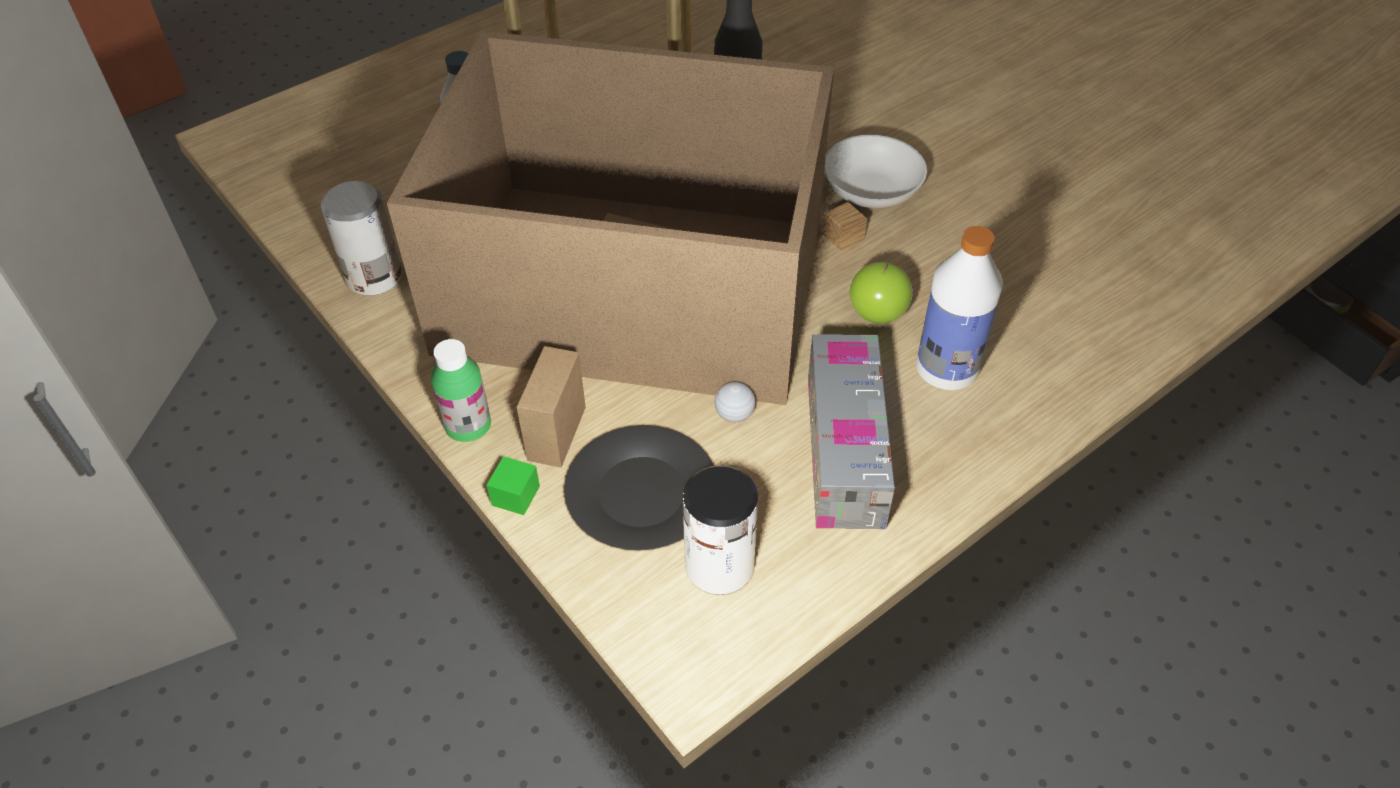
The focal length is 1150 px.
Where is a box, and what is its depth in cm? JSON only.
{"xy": [552, 406], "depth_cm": 111.8}
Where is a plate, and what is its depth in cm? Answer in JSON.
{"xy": [633, 486], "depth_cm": 116.1}
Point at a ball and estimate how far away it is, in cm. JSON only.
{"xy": [734, 402], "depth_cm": 118.7}
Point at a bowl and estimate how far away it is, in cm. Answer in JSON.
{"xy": [874, 170], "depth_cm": 147.8}
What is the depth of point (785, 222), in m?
1.417
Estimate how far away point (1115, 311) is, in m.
1.320
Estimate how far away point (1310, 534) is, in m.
1.915
